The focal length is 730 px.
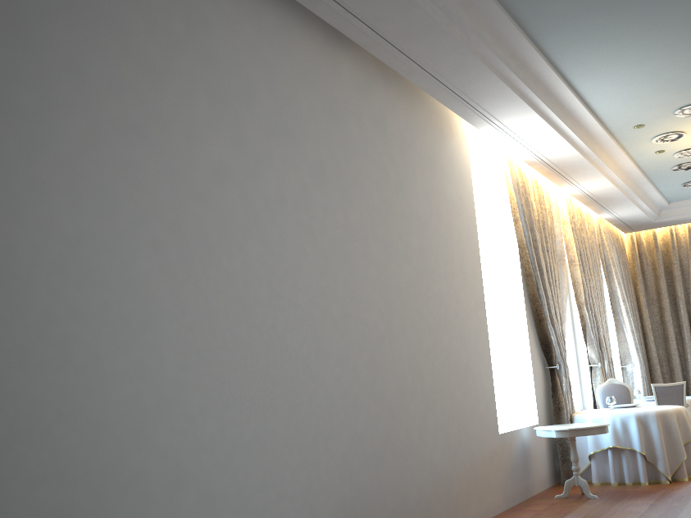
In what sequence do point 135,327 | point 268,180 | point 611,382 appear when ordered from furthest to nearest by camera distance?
1. point 611,382
2. point 268,180
3. point 135,327

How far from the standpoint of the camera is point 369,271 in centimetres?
585

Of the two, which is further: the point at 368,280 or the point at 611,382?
the point at 611,382

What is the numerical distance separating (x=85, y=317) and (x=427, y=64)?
3.93 metres

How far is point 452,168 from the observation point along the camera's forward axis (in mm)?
7720

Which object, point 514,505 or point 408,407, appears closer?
point 408,407

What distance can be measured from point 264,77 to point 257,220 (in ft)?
3.44

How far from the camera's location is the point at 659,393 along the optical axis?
1024cm

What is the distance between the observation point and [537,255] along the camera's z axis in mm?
9354

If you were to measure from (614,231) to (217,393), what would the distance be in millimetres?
11552

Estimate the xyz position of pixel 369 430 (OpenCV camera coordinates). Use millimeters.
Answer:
(180, 1290, 5472)

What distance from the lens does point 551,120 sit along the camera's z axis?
798cm

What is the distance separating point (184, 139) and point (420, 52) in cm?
258

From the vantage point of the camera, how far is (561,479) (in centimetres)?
924

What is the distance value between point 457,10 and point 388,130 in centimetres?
131

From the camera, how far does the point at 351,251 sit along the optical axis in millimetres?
5655

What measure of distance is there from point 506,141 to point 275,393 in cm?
500

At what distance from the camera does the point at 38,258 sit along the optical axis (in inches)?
130

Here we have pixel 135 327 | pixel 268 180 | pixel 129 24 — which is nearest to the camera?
pixel 135 327

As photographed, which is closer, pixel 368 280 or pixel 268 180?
pixel 268 180

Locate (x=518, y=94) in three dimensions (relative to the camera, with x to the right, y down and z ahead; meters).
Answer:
(1.71, -1.62, 7.11)

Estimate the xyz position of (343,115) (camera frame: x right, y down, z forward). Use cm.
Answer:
(-1, -117, 589)

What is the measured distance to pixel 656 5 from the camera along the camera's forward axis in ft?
19.7
